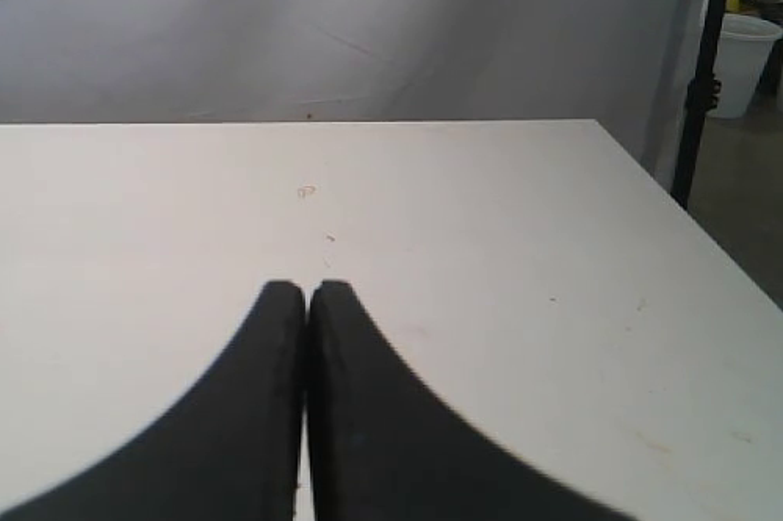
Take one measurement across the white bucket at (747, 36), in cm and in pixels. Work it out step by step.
Physical span ≈ 36.0 cm
Opposite edges: (734, 117), (754, 18)
Span in pixels = sqrt((754 - 734)^2 + (117 - 18)^2) = 101 px
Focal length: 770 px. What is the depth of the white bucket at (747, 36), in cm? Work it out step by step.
Distance from the camera = focal length * physical span / span in pixels = 770 * 36.0 / 101 = 274.5 cm
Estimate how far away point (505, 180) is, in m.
0.62
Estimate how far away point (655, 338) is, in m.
0.44
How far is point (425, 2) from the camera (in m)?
0.97
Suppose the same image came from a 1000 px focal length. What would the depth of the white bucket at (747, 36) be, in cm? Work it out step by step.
Distance from the camera = focal length * physical span / span in pixels = 1000 * 36.0 / 101 = 356.4 cm
